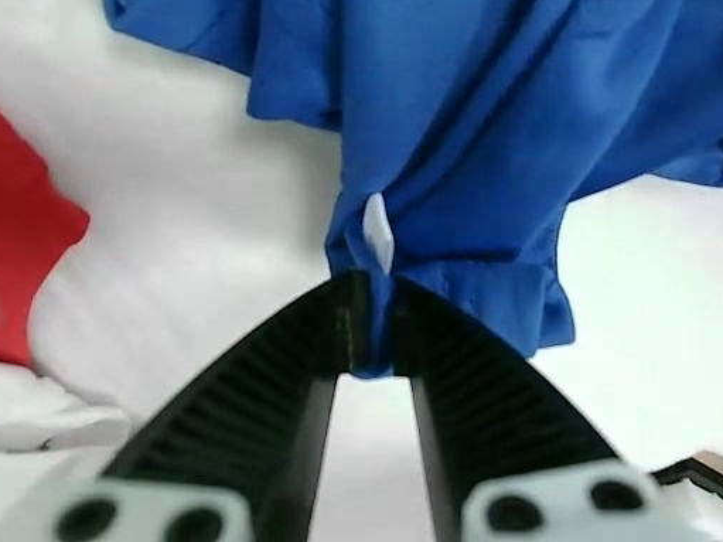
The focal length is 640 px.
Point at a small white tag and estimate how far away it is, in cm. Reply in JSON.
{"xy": [377, 229], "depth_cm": 13.4}
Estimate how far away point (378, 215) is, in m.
0.133
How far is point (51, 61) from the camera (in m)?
0.131
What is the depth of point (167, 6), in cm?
11.8
